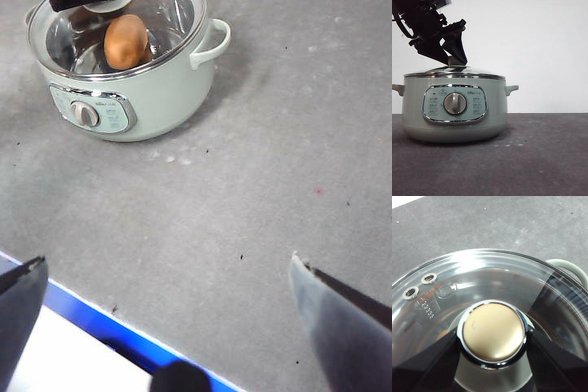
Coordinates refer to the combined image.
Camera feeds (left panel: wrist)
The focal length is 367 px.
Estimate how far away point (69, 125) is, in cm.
58.4
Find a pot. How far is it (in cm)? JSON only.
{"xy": [132, 93], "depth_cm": 44.9}
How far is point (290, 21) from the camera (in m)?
0.63
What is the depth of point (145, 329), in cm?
41.4
